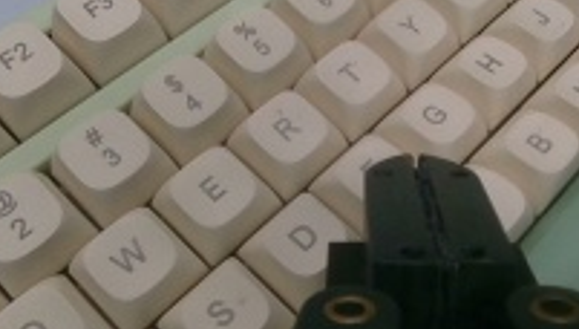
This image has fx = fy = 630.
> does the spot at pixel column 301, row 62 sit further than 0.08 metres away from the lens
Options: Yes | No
Yes
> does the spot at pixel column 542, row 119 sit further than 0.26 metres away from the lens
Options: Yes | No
No
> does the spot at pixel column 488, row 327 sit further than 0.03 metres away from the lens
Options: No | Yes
Yes
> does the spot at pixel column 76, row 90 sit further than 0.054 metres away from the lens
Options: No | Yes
Yes
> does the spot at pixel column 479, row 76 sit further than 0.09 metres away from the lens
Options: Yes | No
Yes
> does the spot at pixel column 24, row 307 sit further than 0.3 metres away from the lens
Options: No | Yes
No
